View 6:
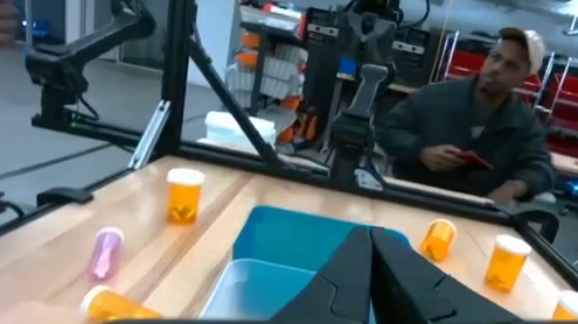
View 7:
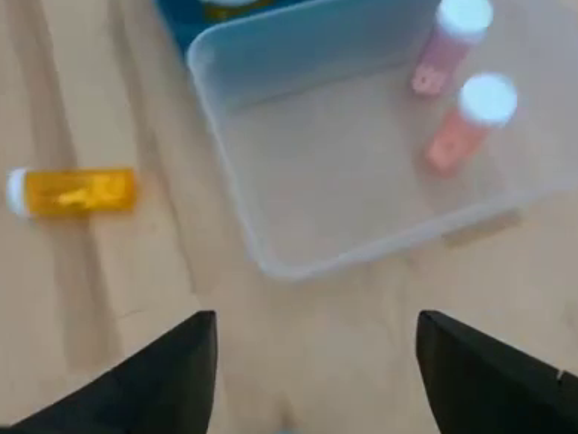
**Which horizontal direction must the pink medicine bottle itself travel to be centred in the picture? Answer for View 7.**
left

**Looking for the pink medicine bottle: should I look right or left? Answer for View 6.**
left

